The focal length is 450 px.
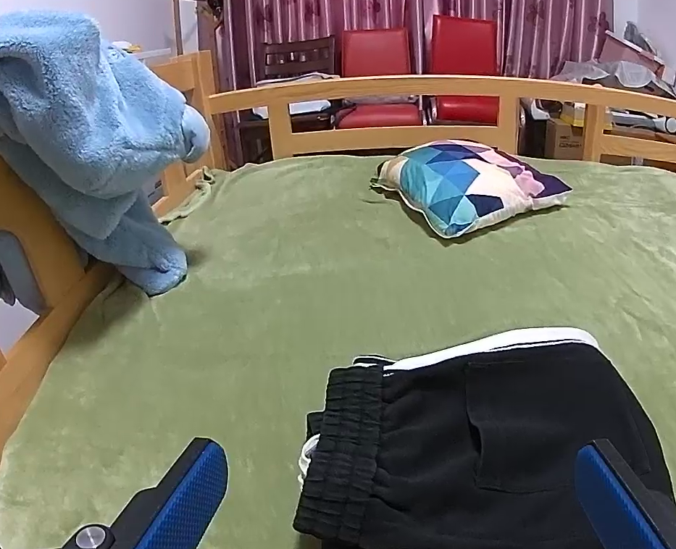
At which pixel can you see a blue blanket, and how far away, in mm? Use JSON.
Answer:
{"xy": [67, 135], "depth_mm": 475}

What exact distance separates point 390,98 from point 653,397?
6.057ft

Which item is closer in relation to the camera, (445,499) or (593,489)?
(593,489)

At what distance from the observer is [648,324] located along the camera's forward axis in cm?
53.9

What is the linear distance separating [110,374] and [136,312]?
0.518 ft

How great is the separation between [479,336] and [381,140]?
0.825m

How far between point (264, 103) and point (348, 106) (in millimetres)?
891

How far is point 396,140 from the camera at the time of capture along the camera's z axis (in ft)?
4.043

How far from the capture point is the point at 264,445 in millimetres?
441

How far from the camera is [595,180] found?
1.045 m

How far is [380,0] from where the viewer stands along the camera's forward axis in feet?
7.015

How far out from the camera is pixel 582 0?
198.2cm

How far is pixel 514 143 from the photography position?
1187 mm

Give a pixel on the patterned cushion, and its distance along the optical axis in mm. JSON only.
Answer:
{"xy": [470, 185], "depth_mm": 829}

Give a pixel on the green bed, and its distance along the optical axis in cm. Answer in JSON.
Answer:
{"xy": [479, 279], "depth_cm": 68.7}

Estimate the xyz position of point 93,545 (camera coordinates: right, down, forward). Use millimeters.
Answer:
(-52, 52, 69)

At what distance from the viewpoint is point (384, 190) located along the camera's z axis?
1049 mm

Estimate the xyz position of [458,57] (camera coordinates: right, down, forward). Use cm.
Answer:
(58.7, -115.5, 208.7)

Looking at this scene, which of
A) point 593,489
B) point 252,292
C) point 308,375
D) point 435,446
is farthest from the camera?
point 252,292

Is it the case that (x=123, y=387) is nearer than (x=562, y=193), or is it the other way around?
(x=123, y=387)
